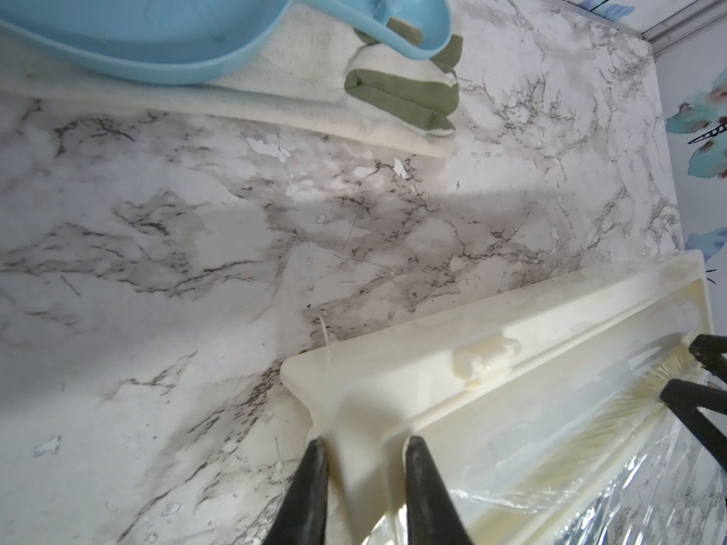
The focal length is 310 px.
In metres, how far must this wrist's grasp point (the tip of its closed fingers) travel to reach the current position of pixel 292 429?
0.065

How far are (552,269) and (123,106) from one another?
1.010 ft

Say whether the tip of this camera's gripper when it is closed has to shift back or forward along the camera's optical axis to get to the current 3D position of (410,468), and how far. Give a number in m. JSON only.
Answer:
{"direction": "back", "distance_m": 0.018}

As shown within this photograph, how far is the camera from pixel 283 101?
0.479 feet

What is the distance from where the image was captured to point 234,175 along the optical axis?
141mm

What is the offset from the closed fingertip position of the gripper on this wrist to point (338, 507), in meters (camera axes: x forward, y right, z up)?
(-0.015, -0.005, -0.006)

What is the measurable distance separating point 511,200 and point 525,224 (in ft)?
0.079

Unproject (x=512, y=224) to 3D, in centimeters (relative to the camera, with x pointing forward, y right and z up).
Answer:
(24.8, 11.9, 3.6)

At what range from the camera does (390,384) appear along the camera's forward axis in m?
0.094

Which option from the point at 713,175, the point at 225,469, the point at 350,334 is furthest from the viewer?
the point at 713,175

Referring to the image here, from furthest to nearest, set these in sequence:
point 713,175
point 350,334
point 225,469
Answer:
point 713,175
point 350,334
point 225,469

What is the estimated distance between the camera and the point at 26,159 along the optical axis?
0.348 ft

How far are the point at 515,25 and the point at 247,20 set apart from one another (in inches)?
9.76

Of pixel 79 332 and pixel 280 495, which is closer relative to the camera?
pixel 79 332

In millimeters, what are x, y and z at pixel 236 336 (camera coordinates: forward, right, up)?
(137, -58, -27)

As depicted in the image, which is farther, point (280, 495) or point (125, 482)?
point (280, 495)

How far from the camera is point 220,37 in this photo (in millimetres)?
126

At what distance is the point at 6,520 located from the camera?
97 millimetres

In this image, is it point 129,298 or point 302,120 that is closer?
point 129,298

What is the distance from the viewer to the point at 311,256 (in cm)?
15.8

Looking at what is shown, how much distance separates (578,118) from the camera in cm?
31.6

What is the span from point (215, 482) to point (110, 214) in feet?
0.368

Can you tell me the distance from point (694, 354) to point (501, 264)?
5.63 inches

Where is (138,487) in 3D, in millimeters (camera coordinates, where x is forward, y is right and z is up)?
(116, -88, -78)

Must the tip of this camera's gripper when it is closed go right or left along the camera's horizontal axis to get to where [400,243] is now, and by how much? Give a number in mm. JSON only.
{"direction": "right", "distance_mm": 24}

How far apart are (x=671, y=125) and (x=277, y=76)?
0.656 m

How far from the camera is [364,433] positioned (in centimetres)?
8.5
